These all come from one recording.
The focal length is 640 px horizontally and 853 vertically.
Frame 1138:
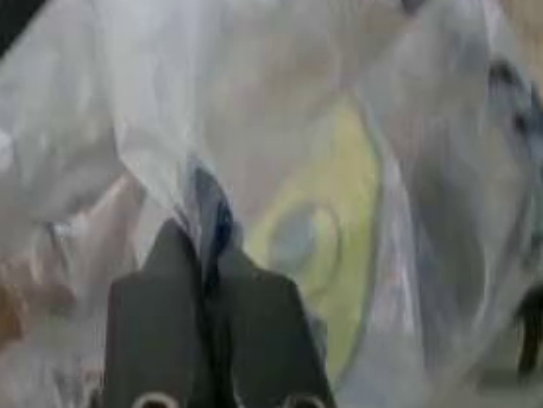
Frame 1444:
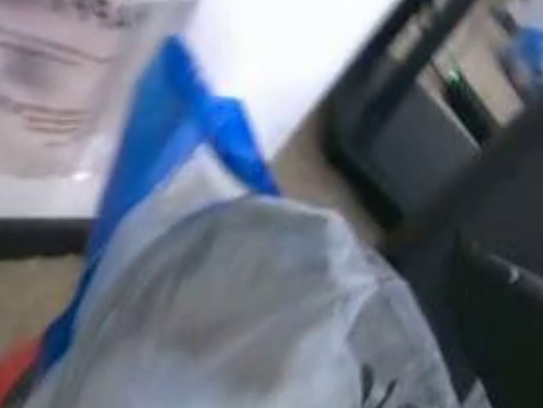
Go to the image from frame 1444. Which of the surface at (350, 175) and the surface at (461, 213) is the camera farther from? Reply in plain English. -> The surface at (350, 175), it's more distant.
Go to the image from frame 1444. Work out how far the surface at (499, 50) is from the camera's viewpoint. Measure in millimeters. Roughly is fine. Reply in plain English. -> Approximately 2391 mm.
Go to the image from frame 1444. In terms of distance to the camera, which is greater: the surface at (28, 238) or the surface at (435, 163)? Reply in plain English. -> It would be the surface at (435, 163).
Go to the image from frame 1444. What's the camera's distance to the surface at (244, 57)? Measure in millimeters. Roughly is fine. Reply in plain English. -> Maybe 632 mm.
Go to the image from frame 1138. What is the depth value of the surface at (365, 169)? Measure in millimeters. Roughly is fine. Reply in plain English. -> The camera is 182 mm from the surface at (365, 169).
